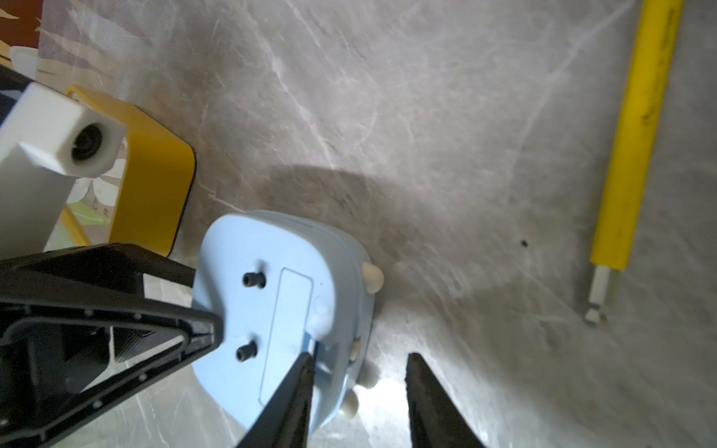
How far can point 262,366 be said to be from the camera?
109 millimetres

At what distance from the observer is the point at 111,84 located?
0.908 feet

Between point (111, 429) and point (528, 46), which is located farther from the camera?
point (111, 429)

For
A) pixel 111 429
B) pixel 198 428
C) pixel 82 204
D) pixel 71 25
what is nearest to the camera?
pixel 198 428

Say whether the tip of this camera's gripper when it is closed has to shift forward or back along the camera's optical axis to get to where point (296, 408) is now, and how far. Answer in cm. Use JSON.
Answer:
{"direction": "back", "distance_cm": 2.4}

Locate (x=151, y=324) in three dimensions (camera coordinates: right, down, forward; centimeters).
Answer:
(-8.9, 4.1, 10.8)

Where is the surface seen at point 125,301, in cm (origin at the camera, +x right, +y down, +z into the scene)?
(-9.7, 3.1, 10.6)

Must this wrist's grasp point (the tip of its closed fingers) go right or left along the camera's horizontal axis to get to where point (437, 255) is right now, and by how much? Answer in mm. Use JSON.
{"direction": "right", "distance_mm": 37}

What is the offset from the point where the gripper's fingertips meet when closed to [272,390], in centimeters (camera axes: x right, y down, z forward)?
(-3.6, 1.6, 1.1)

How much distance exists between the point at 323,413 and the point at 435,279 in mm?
69

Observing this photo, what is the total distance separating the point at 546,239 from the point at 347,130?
104 mm

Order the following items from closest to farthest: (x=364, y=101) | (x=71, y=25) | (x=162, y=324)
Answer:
(x=162, y=324) → (x=364, y=101) → (x=71, y=25)

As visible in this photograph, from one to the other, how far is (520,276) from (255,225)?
113mm

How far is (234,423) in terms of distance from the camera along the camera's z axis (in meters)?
0.17

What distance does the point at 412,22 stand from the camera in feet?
0.41

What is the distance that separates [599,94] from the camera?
0.09 metres

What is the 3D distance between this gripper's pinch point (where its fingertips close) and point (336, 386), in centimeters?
1.2

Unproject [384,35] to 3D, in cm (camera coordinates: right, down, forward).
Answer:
(1.4, -9.1, 13.1)

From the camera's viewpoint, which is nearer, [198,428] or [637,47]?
[637,47]

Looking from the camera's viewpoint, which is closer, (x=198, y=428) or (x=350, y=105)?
(x=350, y=105)

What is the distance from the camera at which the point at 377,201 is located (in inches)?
5.14

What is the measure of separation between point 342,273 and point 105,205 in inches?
9.23

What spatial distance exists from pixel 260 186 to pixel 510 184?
0.14 m

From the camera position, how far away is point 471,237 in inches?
4.34

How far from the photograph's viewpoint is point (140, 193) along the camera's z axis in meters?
0.18

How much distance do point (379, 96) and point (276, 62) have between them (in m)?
0.08

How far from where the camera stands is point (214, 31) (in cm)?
19.6
